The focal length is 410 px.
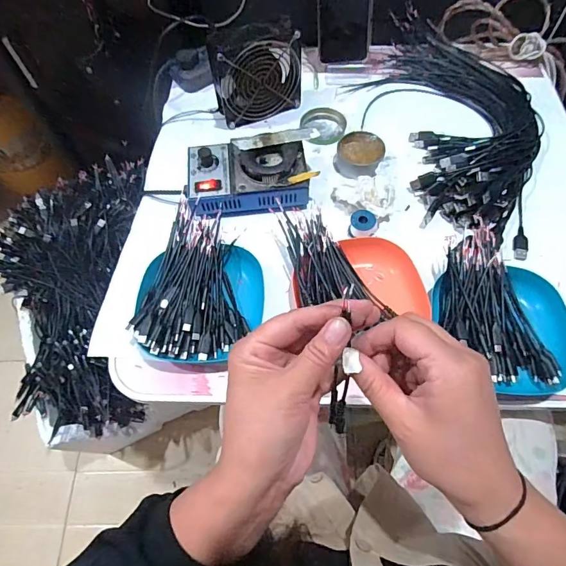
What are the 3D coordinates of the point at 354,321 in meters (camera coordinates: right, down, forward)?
(0.046, 0.024, 0.263)

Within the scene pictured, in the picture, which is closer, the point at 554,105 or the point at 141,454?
the point at 554,105

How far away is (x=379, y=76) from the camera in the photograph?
2.119ft

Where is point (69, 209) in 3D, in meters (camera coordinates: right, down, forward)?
(-0.408, -0.140, 0.787)

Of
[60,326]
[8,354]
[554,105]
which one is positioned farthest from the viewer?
[8,354]

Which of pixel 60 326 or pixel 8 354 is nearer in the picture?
pixel 60 326

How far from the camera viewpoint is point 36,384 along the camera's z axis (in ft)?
2.329

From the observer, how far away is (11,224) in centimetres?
79.7

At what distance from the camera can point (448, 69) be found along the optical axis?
0.630m

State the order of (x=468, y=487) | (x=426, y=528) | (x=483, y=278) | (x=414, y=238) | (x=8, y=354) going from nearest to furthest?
(x=468, y=487) < (x=426, y=528) < (x=483, y=278) < (x=414, y=238) < (x=8, y=354)

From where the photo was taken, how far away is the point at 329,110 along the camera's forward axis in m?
0.606

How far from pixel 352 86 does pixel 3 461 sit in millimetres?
1021

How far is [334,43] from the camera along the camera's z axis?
2.074 ft

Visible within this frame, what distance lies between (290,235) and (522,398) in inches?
11.64

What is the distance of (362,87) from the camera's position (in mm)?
628

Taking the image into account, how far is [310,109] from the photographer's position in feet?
2.010

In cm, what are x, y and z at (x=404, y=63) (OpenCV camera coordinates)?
(19.0, -34.3, 64.4)

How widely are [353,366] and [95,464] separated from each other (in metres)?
0.838

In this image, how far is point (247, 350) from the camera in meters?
0.268

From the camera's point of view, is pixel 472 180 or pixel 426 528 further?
pixel 472 180

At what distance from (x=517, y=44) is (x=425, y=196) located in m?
0.324

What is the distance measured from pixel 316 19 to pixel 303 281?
42.6cm

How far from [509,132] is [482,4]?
226 millimetres
